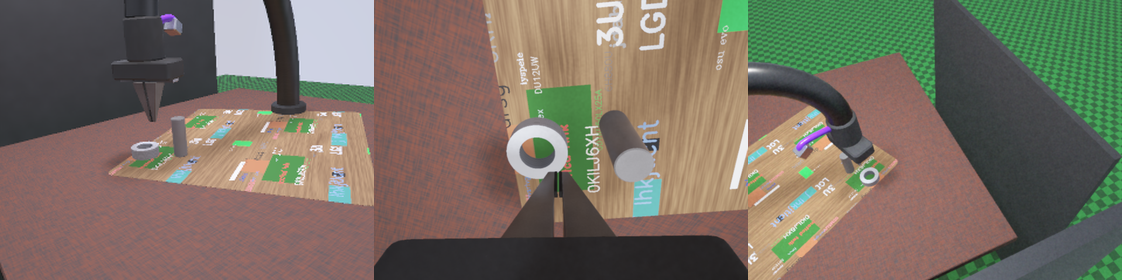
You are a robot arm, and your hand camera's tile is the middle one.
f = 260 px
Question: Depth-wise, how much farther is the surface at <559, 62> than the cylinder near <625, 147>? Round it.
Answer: 2 in

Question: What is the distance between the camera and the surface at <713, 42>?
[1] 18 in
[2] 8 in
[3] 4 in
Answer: 2

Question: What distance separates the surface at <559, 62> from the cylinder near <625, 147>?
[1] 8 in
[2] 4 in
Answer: 2

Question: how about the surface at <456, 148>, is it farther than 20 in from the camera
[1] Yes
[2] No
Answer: 2

